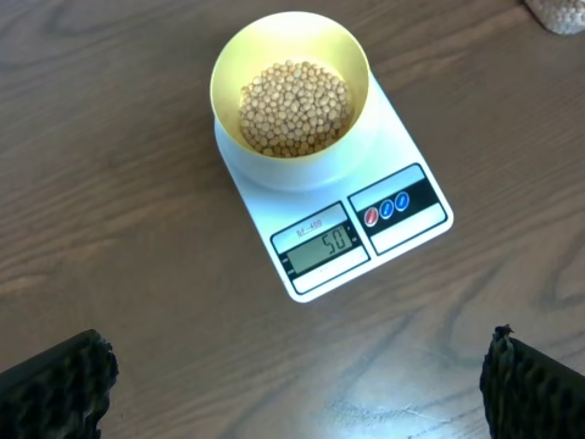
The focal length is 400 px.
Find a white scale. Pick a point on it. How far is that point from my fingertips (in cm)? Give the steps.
Where the fingertips would meet: pixel (297, 360), depth ≈ 9.5 cm
White scale: pixel (335, 229), depth ≈ 32.9 cm
Forward = object depth − fingertip depth = 32.9 − 9.5 = 23.4 cm
Right of the fingertips ≈ 2.9 cm
Down from the fingertips ≈ -2.6 cm
Straight-line distance = √(forward² + right² + down²) = √(23.4² + 2.9² + (-2.6)²) = 23.7 cm
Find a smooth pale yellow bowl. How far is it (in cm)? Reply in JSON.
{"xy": [300, 37], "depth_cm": 31.5}
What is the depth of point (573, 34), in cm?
36.6
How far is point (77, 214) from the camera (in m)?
0.371
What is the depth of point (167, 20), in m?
0.408
